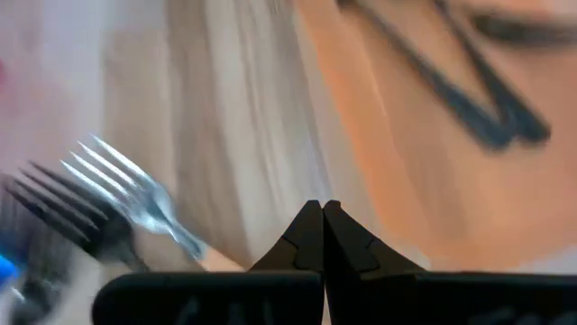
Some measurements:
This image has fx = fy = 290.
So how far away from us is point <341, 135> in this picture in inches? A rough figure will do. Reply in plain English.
7 inches, roughly.
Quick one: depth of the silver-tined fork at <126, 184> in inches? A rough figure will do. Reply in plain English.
Roughly 7 inches.
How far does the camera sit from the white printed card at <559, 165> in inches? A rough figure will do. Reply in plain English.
I'd need a view that shows the white printed card, and this one doesn't.
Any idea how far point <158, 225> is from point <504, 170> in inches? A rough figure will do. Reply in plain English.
It comes to 8 inches.
